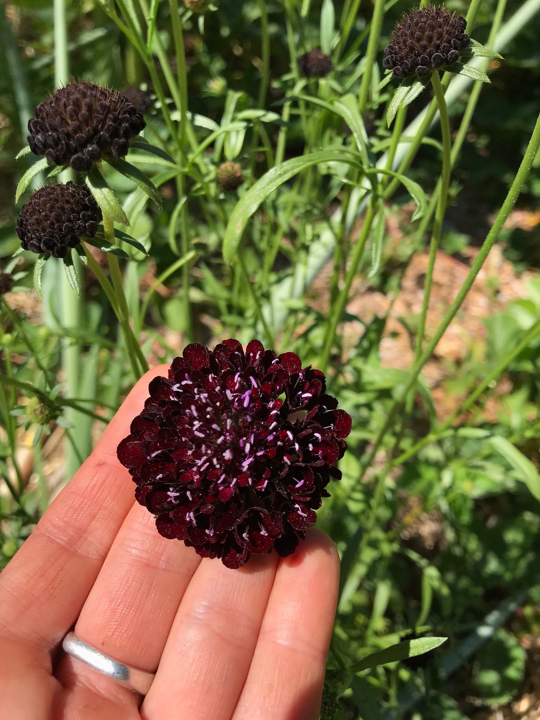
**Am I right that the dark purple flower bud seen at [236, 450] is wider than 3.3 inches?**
No.

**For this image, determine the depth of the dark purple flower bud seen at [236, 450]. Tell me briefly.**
6.2 inches or so.

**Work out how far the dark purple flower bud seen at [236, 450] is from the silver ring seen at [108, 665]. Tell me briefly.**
roughly 2.6 inches

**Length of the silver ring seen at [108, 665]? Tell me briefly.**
0.9 inches or so.

